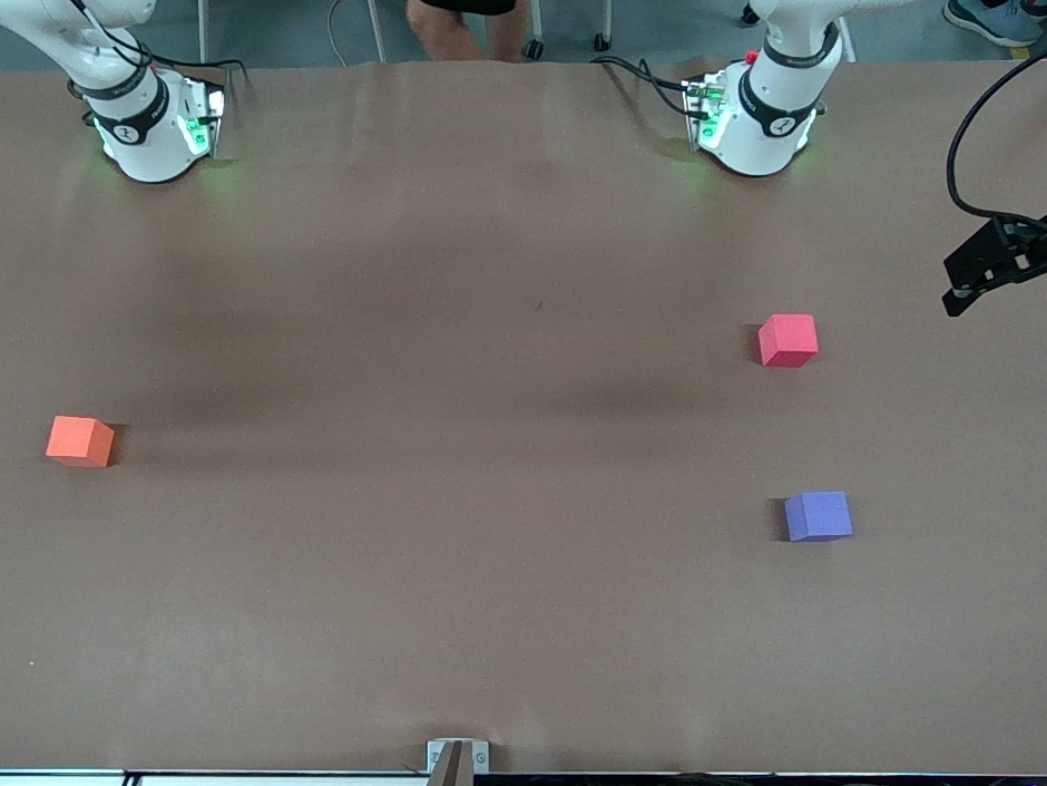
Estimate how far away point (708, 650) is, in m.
1.003
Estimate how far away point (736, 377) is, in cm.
114.3
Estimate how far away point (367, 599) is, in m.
1.039
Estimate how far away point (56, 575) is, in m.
1.055
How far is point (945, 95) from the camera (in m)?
1.338
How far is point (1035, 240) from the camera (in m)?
0.542
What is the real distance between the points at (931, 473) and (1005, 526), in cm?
11.6
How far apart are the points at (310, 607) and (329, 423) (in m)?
0.275
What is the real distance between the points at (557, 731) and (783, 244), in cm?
84.9
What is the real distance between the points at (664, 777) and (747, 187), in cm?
94.0
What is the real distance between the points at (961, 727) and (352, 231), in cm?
113.8
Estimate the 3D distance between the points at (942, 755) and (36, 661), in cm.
121.7
